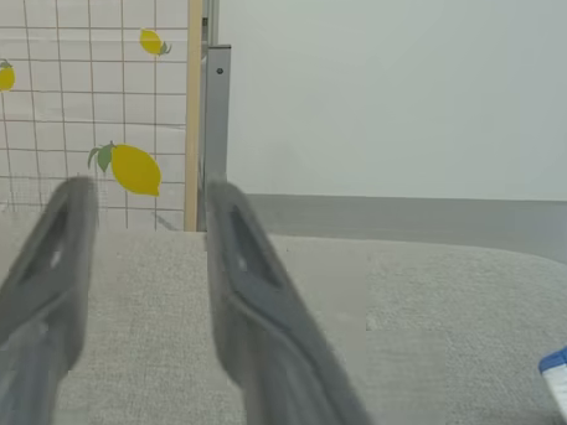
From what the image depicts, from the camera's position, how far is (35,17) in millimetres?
843

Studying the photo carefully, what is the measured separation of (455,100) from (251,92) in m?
0.357

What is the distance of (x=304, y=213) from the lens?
128.0cm

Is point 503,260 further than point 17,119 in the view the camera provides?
No

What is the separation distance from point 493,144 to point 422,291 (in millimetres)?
834

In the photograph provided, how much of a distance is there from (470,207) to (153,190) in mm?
643

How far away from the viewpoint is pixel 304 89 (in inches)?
44.34

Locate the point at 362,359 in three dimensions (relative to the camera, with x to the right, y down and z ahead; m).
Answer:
(0.042, 0.082, 0.379)

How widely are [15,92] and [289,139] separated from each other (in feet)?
1.673

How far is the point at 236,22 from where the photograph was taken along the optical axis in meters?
1.052

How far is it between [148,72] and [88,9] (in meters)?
0.131

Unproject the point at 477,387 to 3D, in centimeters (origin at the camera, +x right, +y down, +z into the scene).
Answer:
(9.8, 9.1, 37.2)

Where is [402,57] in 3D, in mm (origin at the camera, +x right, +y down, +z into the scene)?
(202, -271, 1120)

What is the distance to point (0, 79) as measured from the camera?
879 millimetres

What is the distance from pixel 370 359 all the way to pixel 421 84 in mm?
850

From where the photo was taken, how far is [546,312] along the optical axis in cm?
44.7

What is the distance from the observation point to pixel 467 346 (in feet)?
1.330

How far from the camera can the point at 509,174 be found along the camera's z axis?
1252mm

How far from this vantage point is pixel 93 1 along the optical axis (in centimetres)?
84.4
